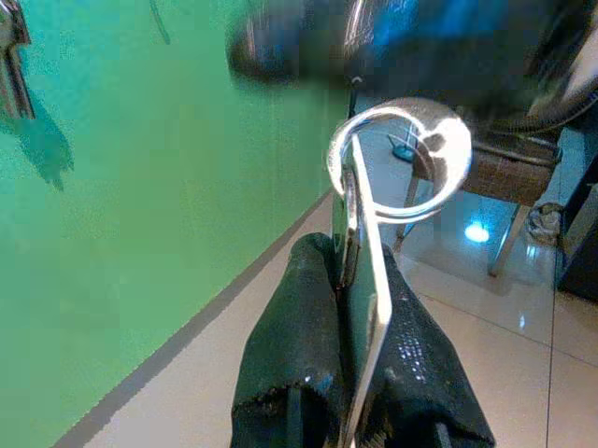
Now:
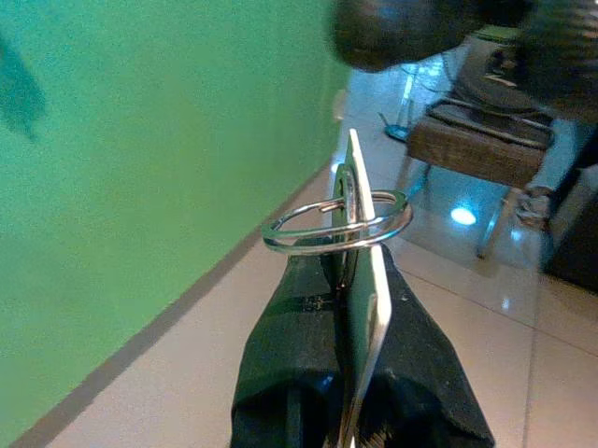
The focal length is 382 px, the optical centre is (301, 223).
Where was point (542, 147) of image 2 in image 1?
[549, 164]
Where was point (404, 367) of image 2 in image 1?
on the gripper
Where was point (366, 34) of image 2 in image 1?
moved
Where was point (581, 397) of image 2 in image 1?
out of view
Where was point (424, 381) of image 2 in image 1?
on the gripper
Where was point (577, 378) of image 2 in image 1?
out of view
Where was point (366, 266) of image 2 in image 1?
on the gripper
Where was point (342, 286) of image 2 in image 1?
on the gripper
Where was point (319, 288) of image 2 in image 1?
on the gripper
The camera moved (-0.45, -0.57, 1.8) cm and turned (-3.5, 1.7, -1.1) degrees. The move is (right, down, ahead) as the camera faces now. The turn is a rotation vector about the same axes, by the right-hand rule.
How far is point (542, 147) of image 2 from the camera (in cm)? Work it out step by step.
Same point in image 1: (549, 164)
Lens distortion: small
Corrected for the turn = (549, 164) rotated by (3.5, -1.7, 1.1) degrees = (537, 146)
Shift in x = 537 - 542 = -5 px, too small to triangulate
Estimated depth ≈ 97.3 cm
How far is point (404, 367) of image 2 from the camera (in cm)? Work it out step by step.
Same point in image 1: it moves with the camera, so can't triangulate
Estimated depth ≈ 6.0 cm
